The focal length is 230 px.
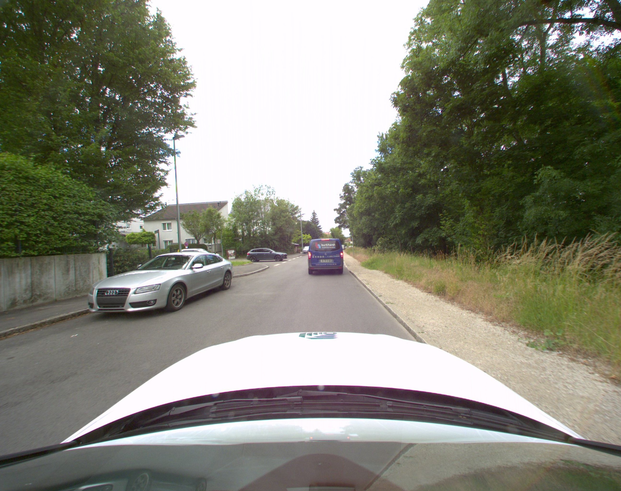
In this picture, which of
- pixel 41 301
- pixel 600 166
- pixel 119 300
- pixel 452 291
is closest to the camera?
pixel 119 300

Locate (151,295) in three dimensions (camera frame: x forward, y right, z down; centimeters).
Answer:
(506, -356, 110)

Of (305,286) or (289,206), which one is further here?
(289,206)

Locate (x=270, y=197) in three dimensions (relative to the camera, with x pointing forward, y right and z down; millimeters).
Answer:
(37610, -7117, -7412)

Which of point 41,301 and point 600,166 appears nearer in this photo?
point 41,301

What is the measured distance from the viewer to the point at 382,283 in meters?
8.30

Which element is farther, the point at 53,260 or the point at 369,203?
the point at 369,203

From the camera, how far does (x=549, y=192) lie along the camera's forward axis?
6.85 meters

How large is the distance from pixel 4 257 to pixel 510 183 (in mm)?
19847

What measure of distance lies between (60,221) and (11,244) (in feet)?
4.71

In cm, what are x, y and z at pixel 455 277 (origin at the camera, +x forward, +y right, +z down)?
(644, 389, 91)

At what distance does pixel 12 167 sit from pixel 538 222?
1774 centimetres

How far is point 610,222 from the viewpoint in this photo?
21.8 feet

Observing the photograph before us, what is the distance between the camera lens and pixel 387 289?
715cm

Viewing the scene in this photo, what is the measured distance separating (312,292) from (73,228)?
7294mm

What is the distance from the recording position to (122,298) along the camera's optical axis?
483 centimetres

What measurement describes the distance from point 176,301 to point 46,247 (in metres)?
4.09

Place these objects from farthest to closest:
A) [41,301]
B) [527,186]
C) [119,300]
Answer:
[527,186], [41,301], [119,300]

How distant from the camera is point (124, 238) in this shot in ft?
28.5

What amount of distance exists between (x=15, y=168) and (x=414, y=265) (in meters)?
12.5

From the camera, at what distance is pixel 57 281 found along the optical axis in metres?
6.41

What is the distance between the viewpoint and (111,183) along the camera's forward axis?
837 centimetres

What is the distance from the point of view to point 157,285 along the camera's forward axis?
206 inches
